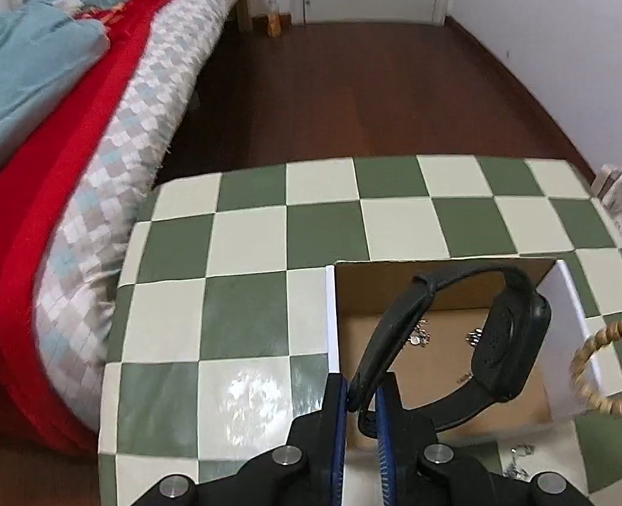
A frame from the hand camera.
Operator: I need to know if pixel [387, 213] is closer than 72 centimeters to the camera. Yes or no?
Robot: Yes
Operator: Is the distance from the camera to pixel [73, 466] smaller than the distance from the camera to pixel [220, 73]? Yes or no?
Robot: Yes
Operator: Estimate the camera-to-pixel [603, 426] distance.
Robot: It's about 21.3 centimeters away.
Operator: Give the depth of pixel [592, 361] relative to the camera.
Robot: Roughly 18.4 centimeters.
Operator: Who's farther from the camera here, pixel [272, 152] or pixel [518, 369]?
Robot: Pixel [272, 152] is the farther one.
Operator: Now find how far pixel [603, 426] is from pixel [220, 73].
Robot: Approximately 180.0 centimeters.
